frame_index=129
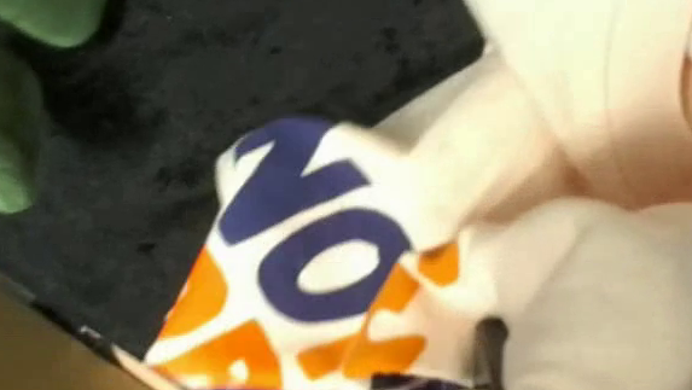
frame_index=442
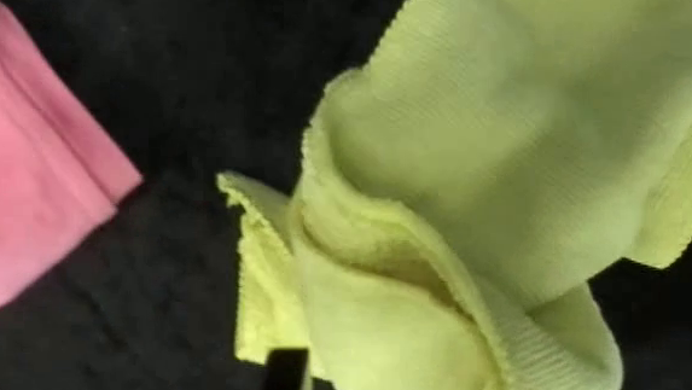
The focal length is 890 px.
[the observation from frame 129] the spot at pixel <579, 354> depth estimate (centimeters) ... 12.6
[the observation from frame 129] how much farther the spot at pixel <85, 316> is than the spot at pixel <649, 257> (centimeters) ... 20.8
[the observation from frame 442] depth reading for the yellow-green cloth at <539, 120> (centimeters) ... 24.1
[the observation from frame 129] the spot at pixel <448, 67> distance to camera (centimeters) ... 25.4
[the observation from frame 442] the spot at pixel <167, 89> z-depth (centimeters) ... 28.8
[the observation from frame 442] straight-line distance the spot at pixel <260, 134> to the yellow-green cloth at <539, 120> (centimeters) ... 9.5
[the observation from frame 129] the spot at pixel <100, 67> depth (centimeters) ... 29.0
